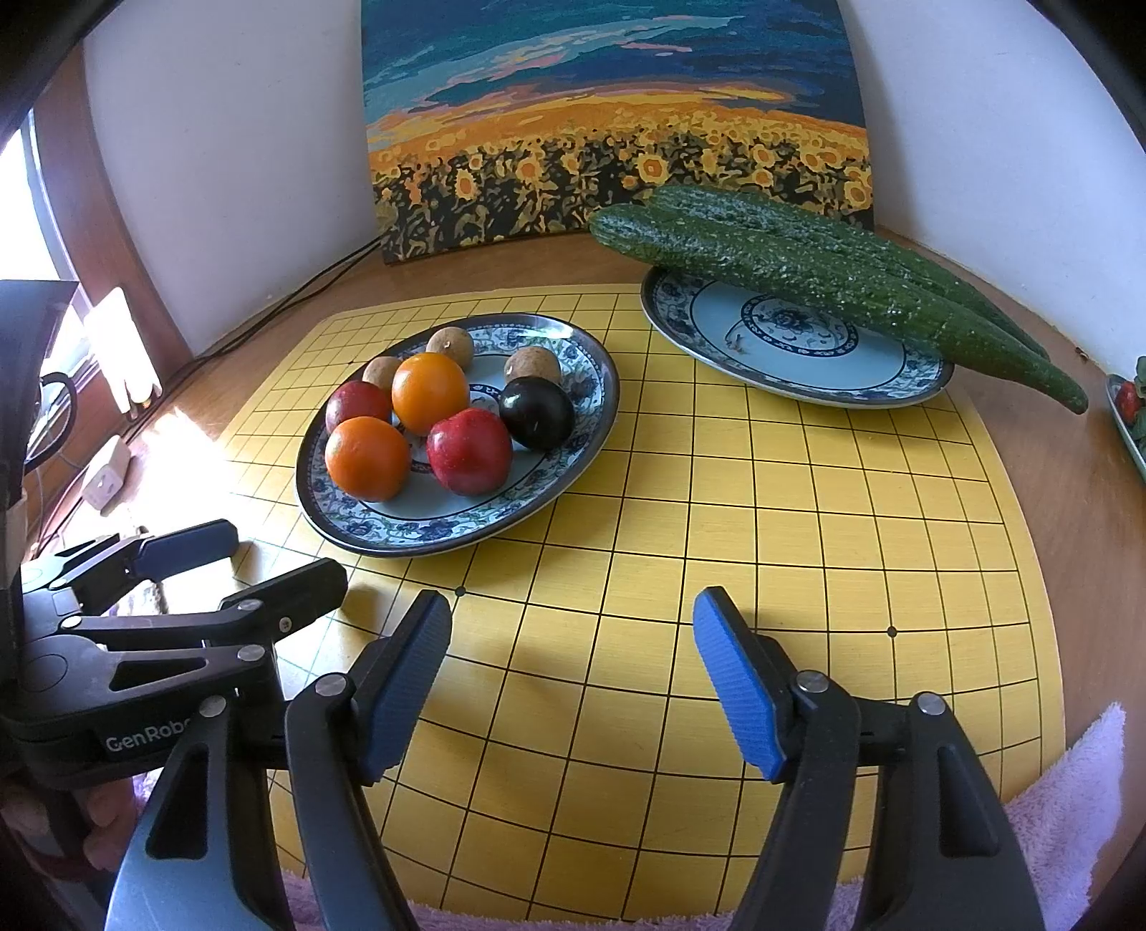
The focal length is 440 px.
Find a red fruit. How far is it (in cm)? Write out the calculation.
Position in the image: (467, 447)
Edges: (453, 415), (489, 491)
Size in pixels = sqrt((489 - 453)**2 + (491 - 415)**2) = 84 px
True size ~ 2.9 cm
Depth = focal length * true size / size in pixels = 440 * 2.9 / 84 = 15.2 cm
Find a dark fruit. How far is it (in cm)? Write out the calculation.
Position in the image: (538, 415)
Edges: (518, 378), (557, 446)
Size in pixels = sqrt((557 - 518)**2 + (446 - 378)**2) = 78 px
True size ~ 2.8 cm
Depth = focal length * true size / size in pixels = 440 * 2.8 / 78 = 15.8 cm
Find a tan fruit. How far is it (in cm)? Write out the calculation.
Position in the image: (531, 360)
Edges: (506, 363), (560, 366)
Size in pixels = sqrt((560 - 506)**2 + (366 - 363)**2) = 54 px
True size ~ 2.3 cm
Depth = focal length * true size / size in pixels = 440 * 2.3 / 54 = 18.7 cm
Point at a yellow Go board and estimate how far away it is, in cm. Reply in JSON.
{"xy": [574, 777], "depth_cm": 9.8}
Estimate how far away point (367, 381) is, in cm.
18.6
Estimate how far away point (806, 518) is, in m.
0.138
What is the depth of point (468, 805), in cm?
9.4
